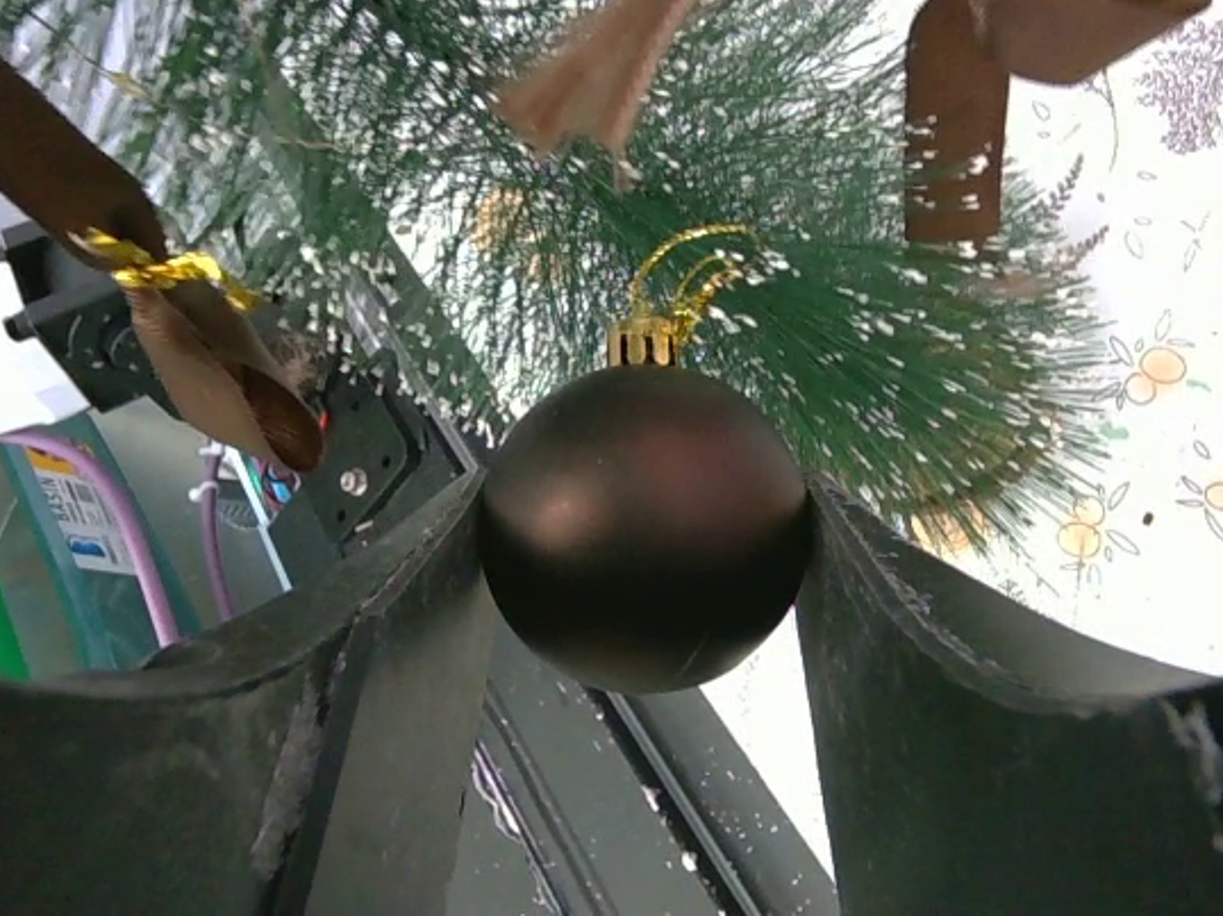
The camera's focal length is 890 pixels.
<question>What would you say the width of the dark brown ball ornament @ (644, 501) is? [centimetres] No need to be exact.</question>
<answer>5 centimetres</answer>
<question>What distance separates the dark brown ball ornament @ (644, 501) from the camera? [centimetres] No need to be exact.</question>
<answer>11 centimetres</answer>
